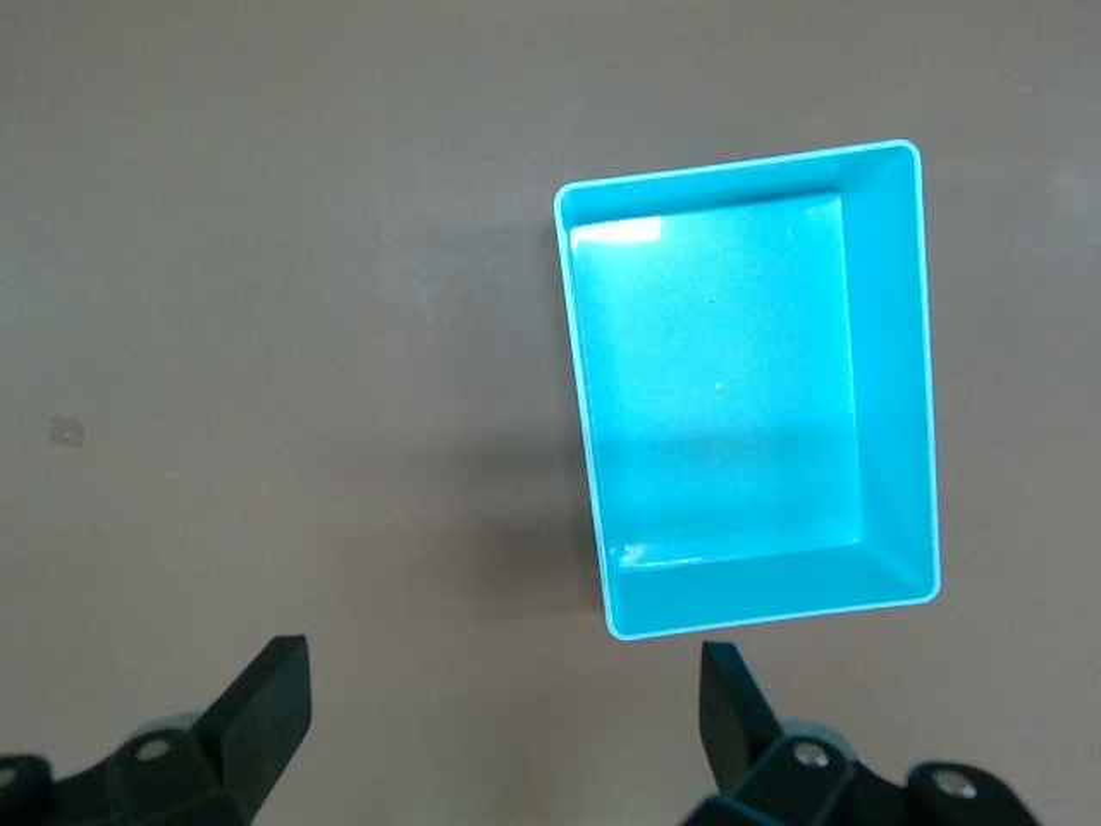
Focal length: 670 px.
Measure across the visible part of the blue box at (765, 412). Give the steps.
Real size ≈ 32.5 cm
Opposite edges: (734, 164), (791, 616)
Apparent size = √((791 - 734)² + (616 - 164)²) = 456 px
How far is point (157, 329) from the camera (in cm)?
54.8
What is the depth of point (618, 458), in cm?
56.4
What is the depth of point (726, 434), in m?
0.56
